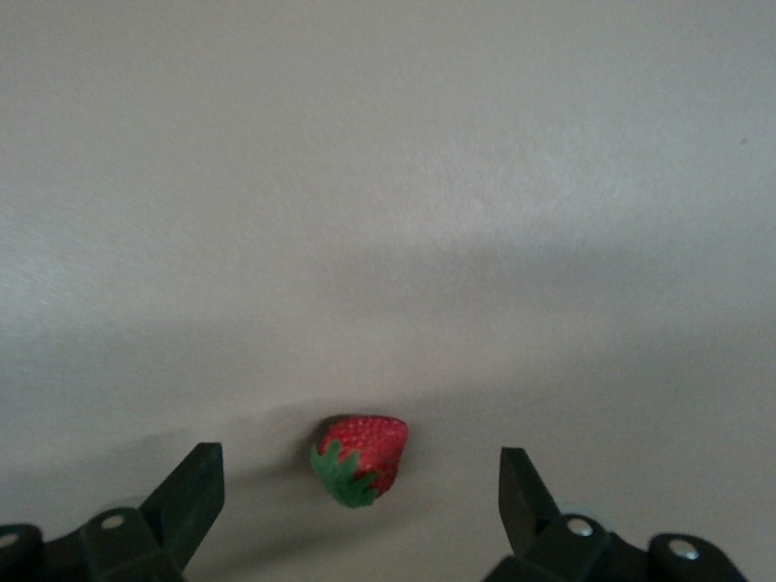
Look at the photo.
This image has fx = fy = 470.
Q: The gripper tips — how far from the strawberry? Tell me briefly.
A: approx 6 mm
